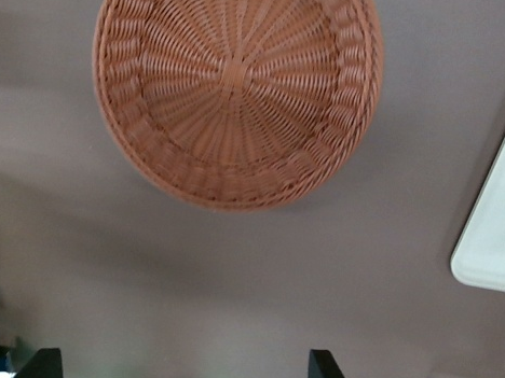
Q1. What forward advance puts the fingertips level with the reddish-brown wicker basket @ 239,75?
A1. Approximately 0.331 m.

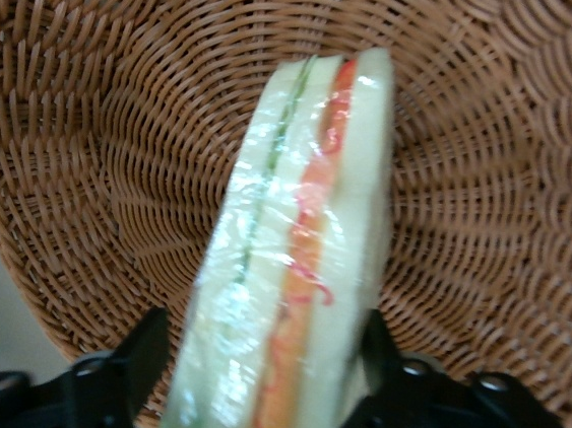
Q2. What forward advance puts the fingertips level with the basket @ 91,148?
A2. Approximately 0.060 m.

